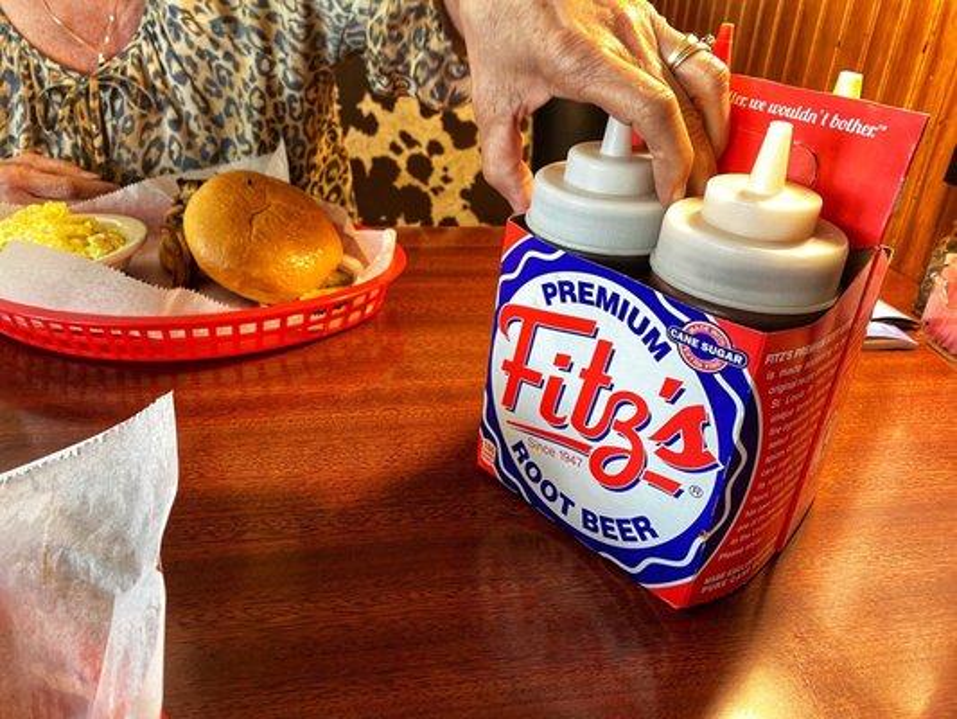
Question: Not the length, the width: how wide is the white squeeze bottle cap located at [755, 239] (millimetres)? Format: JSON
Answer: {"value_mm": 69}

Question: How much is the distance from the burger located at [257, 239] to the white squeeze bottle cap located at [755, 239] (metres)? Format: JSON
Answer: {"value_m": 0.350}

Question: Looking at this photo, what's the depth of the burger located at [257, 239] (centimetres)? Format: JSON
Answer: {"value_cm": 69.9}

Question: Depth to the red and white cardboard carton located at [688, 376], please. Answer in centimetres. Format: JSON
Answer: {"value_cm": 45.5}

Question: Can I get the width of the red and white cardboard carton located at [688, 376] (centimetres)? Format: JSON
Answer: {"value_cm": 15.4}

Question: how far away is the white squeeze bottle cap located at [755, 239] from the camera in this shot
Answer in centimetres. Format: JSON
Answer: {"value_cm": 43.7}

